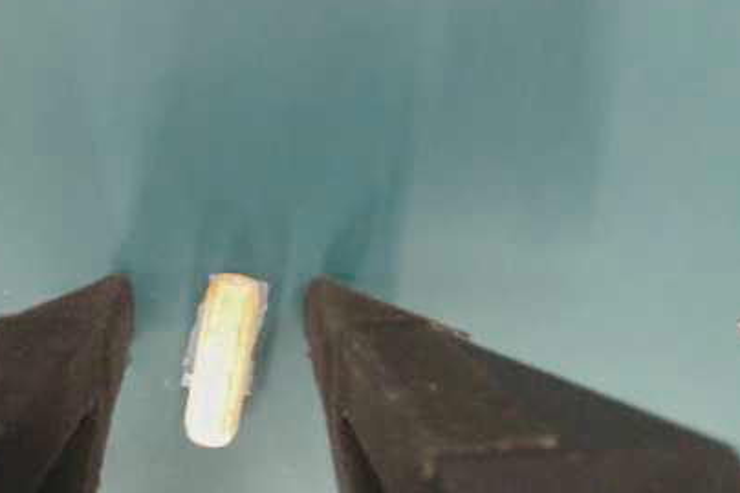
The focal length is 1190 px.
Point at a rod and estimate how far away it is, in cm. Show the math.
Location: (222, 358)
Edge pixels: (199, 446), (242, 274)
Size in the image = sqrt((242 - 199)**2 + (446 - 274)**2) = 177 px
Physical size ~ 2.5 cm
Depth = focal length * physical size / size in the image = 1190 * 2.5 / 177 = 16.8 cm
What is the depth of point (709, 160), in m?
0.166
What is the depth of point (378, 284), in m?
0.170
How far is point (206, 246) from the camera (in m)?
0.169
